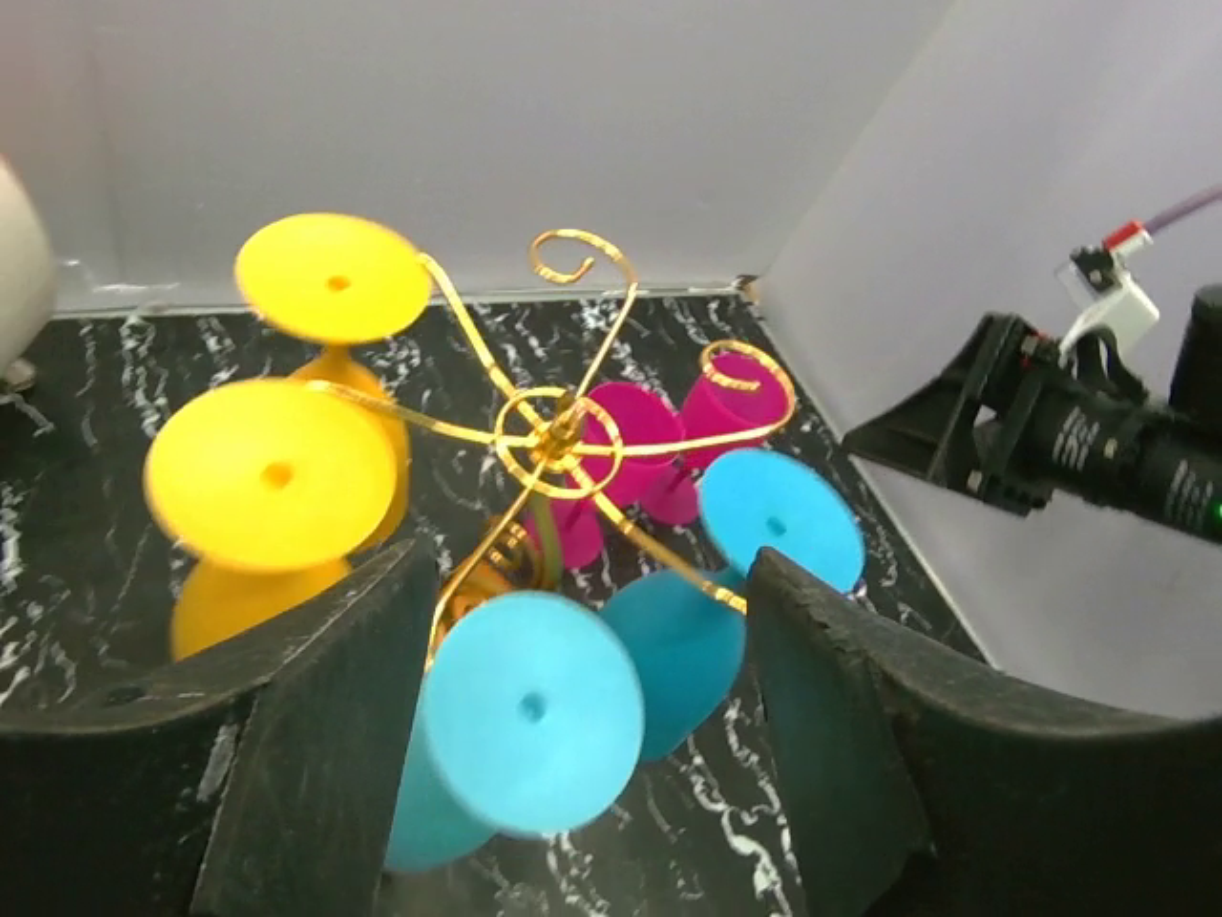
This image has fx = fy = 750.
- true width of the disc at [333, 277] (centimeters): 7.4
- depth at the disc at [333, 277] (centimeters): 30.2
